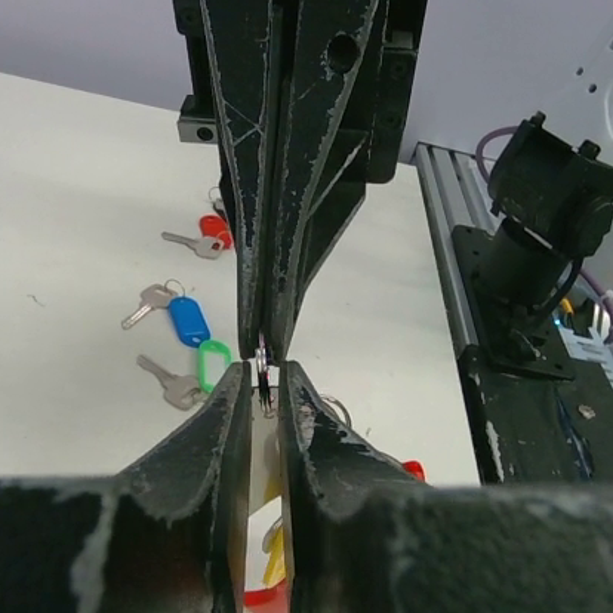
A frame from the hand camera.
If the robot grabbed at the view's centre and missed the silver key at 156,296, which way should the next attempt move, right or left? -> left
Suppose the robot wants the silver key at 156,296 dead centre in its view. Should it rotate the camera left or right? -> left
